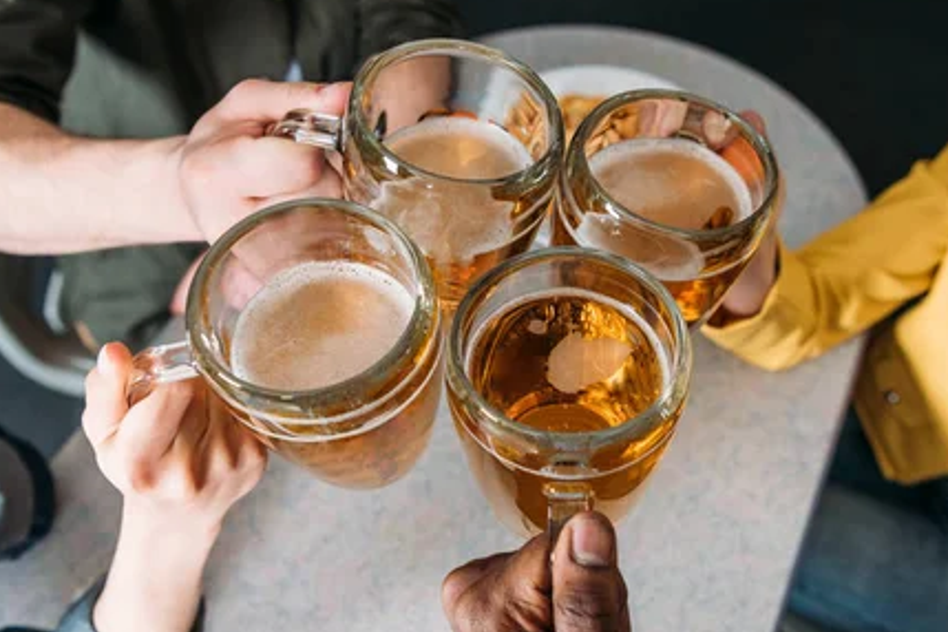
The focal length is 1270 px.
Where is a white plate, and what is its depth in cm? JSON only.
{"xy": [599, 80], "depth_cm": 114.4}
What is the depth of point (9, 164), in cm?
102.1
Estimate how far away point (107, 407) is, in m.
0.774
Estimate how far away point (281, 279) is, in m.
0.819
